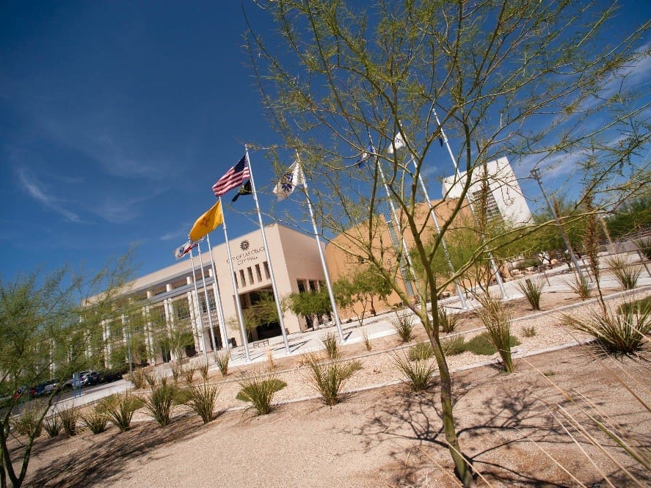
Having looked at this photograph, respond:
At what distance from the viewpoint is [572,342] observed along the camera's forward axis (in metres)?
5.13

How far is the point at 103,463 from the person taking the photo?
559 cm

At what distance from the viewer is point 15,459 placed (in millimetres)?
7563

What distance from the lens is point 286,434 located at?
456 centimetres

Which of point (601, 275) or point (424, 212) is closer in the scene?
point (424, 212)

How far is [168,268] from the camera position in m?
43.0

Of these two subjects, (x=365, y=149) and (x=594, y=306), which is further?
(x=594, y=306)

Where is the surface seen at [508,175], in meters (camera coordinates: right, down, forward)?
(1.87, -0.69, 3.00)

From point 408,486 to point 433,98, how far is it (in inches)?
136

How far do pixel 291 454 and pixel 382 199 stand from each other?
3.57m

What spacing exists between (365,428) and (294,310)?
25.0 metres

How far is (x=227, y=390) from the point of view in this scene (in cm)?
901

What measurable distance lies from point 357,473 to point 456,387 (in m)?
2.45

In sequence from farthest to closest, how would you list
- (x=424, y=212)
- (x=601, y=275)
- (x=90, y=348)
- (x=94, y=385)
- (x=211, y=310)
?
(x=211, y=310) → (x=94, y=385) → (x=601, y=275) → (x=90, y=348) → (x=424, y=212)

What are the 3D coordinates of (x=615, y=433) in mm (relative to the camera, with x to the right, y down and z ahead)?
(2674, 1746, 2699)

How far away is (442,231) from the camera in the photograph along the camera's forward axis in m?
2.45

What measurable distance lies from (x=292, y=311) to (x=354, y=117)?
2806cm

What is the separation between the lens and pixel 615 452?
7.91 feet

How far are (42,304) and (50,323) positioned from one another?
1.44 ft

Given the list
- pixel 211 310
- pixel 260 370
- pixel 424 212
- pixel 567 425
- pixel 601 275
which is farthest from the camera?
pixel 211 310

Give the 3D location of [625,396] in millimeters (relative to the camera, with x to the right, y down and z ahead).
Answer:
(3236, 1646, 3153)

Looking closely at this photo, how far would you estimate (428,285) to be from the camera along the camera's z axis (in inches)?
115

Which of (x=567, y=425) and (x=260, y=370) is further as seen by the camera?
(x=260, y=370)
